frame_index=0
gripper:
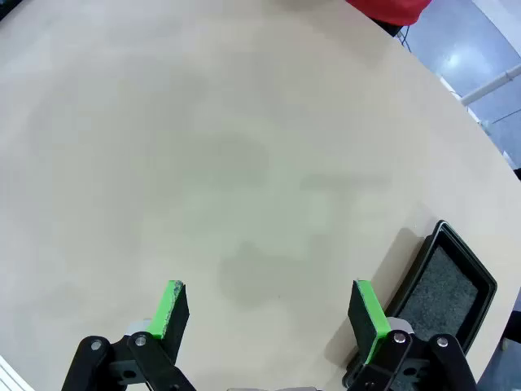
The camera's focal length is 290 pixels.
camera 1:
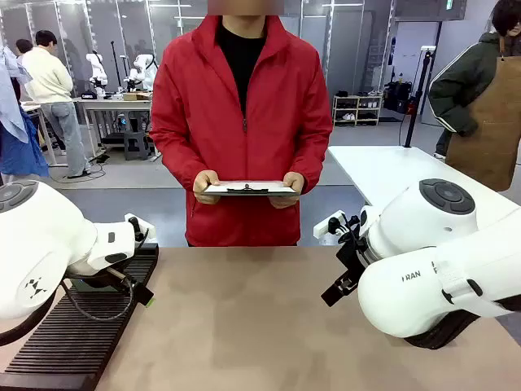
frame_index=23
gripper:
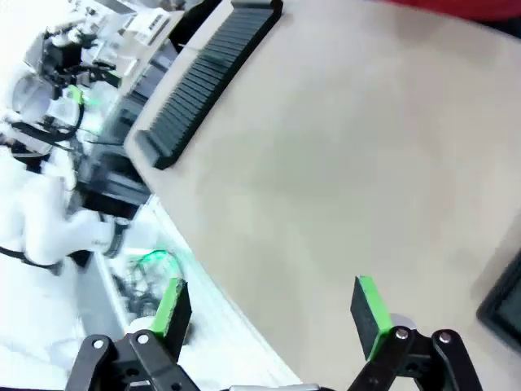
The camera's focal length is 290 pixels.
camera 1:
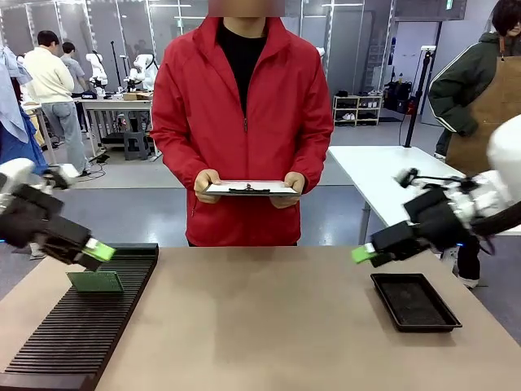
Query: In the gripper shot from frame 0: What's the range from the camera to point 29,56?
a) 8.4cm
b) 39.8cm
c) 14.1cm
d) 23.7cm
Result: d
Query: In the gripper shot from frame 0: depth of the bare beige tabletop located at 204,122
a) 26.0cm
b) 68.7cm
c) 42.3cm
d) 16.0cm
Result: a
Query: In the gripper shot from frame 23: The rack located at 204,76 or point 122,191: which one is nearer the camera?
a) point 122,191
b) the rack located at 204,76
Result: b
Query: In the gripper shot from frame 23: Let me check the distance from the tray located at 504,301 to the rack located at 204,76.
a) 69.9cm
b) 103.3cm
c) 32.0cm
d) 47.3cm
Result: a
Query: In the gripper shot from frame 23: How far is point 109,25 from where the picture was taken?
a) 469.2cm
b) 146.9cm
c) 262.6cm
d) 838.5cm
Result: c
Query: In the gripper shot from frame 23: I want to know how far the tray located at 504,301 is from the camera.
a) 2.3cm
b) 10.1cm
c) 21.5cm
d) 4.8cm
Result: c
